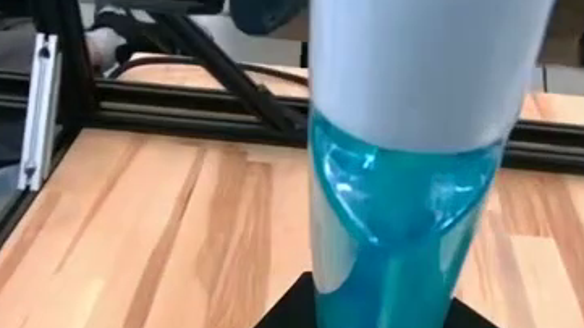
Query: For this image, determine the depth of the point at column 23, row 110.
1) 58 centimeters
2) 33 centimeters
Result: 1
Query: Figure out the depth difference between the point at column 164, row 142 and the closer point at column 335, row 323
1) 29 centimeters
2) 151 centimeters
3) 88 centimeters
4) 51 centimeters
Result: 4
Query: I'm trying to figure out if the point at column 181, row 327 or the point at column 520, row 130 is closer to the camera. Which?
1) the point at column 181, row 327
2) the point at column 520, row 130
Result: 1
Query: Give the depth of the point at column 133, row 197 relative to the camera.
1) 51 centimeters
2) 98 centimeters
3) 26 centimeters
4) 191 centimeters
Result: 1
